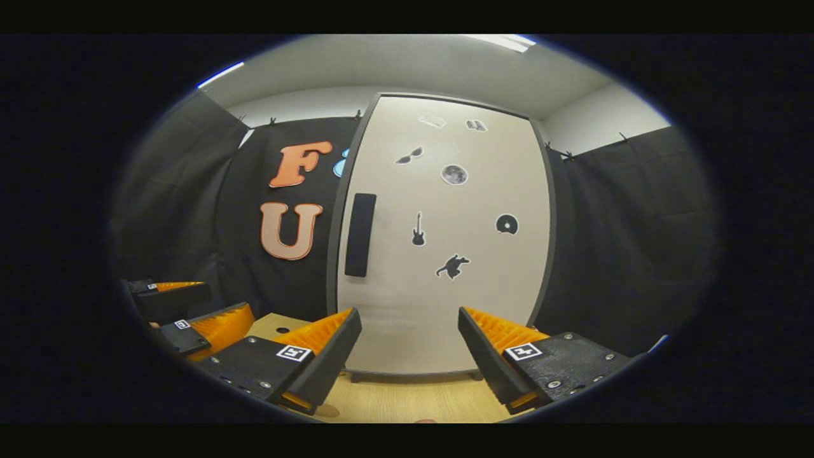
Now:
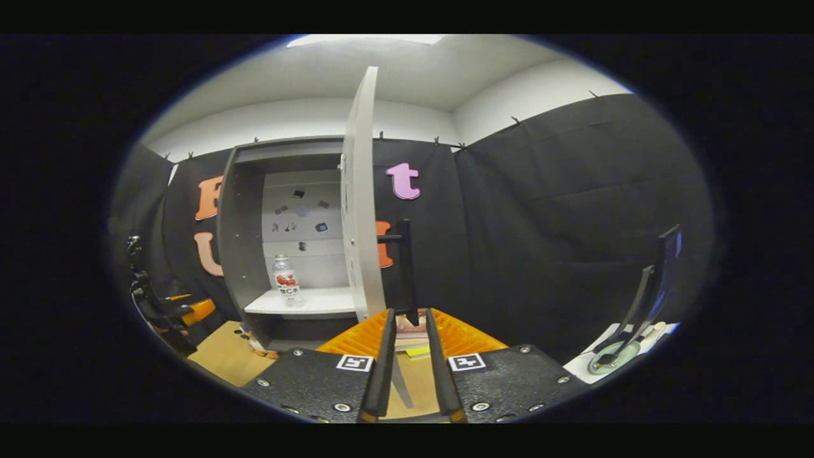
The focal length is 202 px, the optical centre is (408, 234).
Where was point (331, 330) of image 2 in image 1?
hidden
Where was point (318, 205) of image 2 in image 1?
hidden
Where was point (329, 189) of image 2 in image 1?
hidden
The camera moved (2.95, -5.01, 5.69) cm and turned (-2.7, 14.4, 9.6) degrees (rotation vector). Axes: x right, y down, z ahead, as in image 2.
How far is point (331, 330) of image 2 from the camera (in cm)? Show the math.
In image 1: hidden, so can't triangulate
Depth ≈ 72.8 cm
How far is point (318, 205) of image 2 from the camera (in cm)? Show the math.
In image 1: hidden, so can't triangulate
Depth ≈ 82.7 cm
